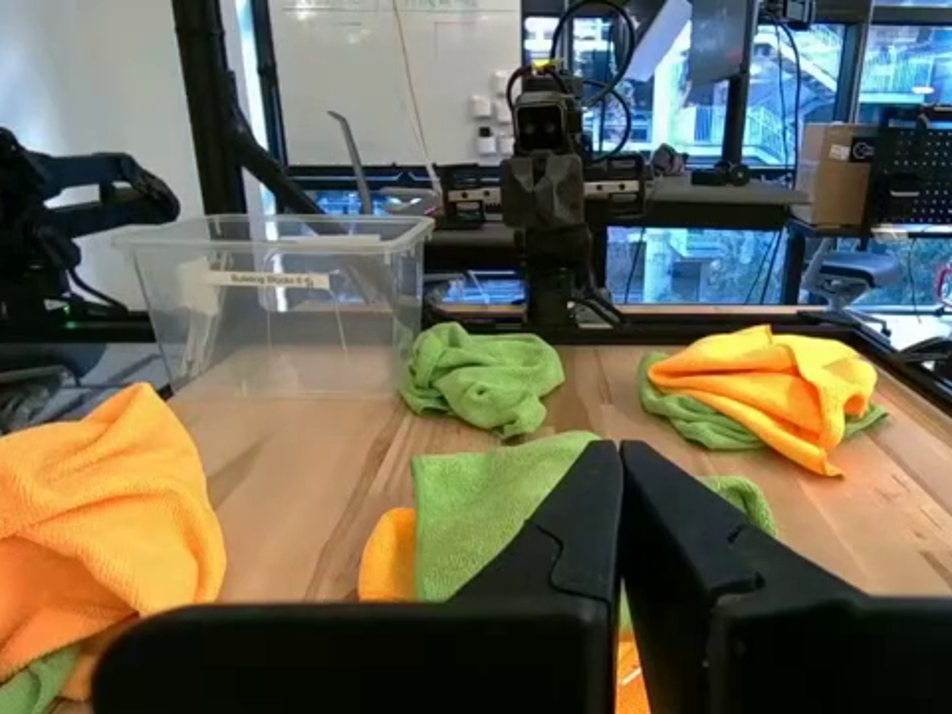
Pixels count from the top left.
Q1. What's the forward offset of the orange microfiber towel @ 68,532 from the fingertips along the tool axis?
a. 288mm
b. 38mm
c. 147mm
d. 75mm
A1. c

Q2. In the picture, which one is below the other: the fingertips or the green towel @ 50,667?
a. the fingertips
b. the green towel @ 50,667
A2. b

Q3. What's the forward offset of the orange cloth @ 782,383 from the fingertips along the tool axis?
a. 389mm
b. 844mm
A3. a

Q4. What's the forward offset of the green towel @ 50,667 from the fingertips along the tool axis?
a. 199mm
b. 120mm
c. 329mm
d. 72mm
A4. b

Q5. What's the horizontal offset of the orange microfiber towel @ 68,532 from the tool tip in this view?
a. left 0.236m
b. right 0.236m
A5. a

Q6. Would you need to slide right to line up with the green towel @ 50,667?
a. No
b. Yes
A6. a

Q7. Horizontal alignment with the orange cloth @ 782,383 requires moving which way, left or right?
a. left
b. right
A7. b

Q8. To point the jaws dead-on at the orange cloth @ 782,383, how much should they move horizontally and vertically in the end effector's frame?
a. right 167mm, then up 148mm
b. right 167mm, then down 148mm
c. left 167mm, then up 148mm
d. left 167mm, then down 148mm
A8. b

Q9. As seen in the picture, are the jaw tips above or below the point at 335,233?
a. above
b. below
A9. b

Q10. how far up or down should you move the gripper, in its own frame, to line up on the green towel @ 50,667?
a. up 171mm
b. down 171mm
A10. b

